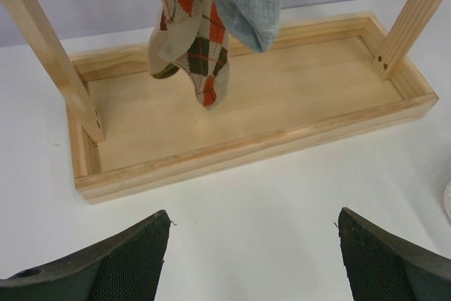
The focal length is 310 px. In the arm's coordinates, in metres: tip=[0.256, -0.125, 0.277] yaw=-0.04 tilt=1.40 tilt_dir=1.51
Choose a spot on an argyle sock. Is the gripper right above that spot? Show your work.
Argyle sock: pixel (183, 2)
Spot straight below the gripper: (230, 298)
Error right in the picture ≈ -0.050 m
Error up in the picture ≈ 0.164 m
Picture right, in the arm's axes = (cos(yaw), sin(yaw)) = (cos(-0.04), sin(-0.04)) = (0.999, -0.040)
Picture up, in the arm's axes = (-sin(yaw), cos(yaw)) = (0.040, 0.999)
Move = error right × picture right + error up × picture up = -0.050 × (0.999, -0.040) + 0.164 × (0.040, 0.999) = (-0.043, 0.166) m
New position = tip + move = (0.256, -0.125) + (-0.043, 0.166) = (0.213, 0.041) m
Length of the move = √((-0.043)² + 0.166²) = 0.171 m
Lined up (within 0.02 m)? 0.171 ≥ 0.02, so no
